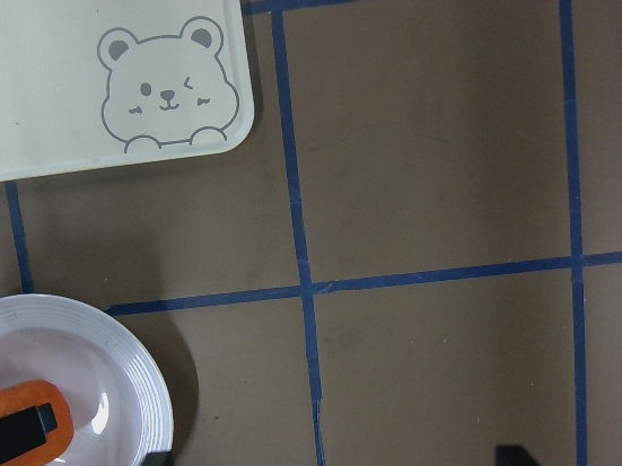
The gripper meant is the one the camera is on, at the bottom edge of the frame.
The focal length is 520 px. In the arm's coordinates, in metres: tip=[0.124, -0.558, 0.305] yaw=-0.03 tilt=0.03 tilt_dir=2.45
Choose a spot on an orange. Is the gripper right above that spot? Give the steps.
Orange: pixel (23, 395)
Going straight down, the gripper lands at: (314, 309)
Error right in the picture ≈ -0.239 m
Error up in the picture ≈ -0.060 m
Picture right, in the arm's axes = (cos(yaw), sin(yaw)) = (cos(-0.03), sin(-0.03)) = (1.000, -0.030)
Picture up, in the arm's axes = (-sin(yaw), cos(yaw)) = (0.030, 1.000)
Move = error right · picture right + error up · picture up = -0.239 · (1.000, -0.030) + (-0.060) · (0.030, 1.000) = (-0.241, -0.053) m
Target = tip + move = (0.124, -0.558) + (-0.241, -0.053) = (-0.117, -0.611) m
Distance to move = √((-0.241)² + (-0.053)²) = 0.247 m
Lined up (within 0.02 m)? 0.247 ≥ 0.02, so no
